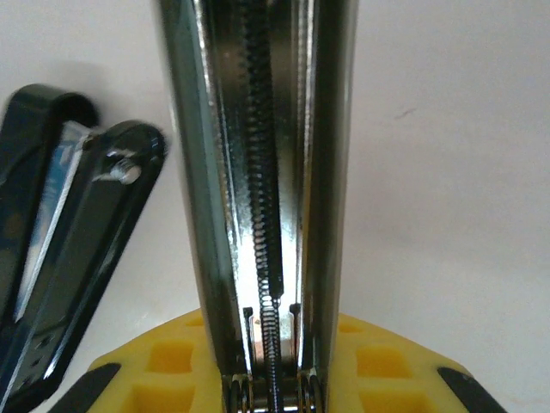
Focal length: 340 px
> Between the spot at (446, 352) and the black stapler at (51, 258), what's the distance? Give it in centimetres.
16.6
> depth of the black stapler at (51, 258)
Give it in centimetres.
14.1
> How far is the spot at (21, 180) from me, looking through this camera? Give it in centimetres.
13.7
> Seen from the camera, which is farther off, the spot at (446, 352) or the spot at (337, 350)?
spot at (446, 352)
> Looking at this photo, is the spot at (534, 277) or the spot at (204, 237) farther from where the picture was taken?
spot at (534, 277)
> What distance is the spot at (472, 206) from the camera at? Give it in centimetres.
12.6
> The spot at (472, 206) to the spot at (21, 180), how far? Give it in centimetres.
17.9
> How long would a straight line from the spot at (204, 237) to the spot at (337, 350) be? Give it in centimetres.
3.9
